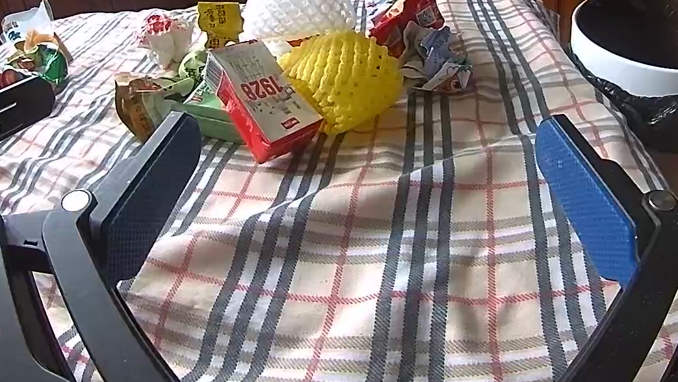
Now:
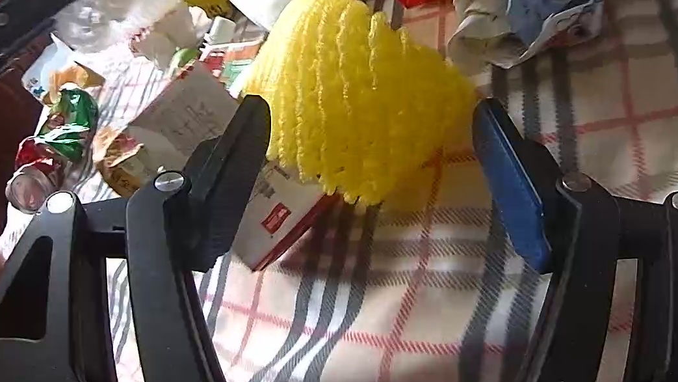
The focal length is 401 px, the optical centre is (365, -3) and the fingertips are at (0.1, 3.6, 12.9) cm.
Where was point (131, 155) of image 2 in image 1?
[152, 92]
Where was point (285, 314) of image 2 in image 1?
[269, 194]
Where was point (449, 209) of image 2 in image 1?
[383, 143]
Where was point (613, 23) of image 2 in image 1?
[474, 86]
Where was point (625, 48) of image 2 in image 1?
[479, 95]
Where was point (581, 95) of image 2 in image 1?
[453, 108]
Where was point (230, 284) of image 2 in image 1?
[221, 181]
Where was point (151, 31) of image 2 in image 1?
[168, 32]
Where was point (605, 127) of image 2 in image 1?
[465, 120]
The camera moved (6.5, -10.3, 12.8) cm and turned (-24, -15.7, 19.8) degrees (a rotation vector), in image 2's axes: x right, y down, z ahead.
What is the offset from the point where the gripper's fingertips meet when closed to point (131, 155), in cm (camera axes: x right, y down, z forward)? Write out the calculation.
Same point in image 1: (152, 92)
Lens distortion: large, but it has little effect on this depth
Corrected for the turn = (152, 92) rotated by (24, 15.7, -19.8) degrees = (293, -36)
Shift in y = -36 - 155 = -191 px
Pixels from centre = -36 - (-3) = -33 px
Depth = (focal length * move down - pixels from centre * move ahead) / shift = (401 * (-10.3) - (-33) * 12.8) / (-191) = (-4130.3 - (-422.4)) / (-191) = -3707.9 / (-191) = 19.4 cm
Right of the camera ≈ -13.9 cm
Down from the camera ≈ 9.4 cm
Offset = (right, down, depth) - fingertips = (-13.9, 9.4, 19.4) - (0.1, 3.6, 12.9) = (-14.0, 5.8, 6.5) cm
Would the fingertips close on that exact spot? no
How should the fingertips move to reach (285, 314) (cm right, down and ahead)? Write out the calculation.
Same point in image 1: (269, 194)
Lens distortion: too large to triangulate
Estimated depth ≈ 11.8 cm
Right of the camera ≈ -3.2 cm
Down from the camera ≈ 12.4 cm
Offset = (right, down, depth) - fingertips = (-3.2, 12.4, 11.8) - (0.1, 3.6, 12.9) = (-3.3, 8.8, -1.1) cm
Would the fingertips close on that exact spot? no
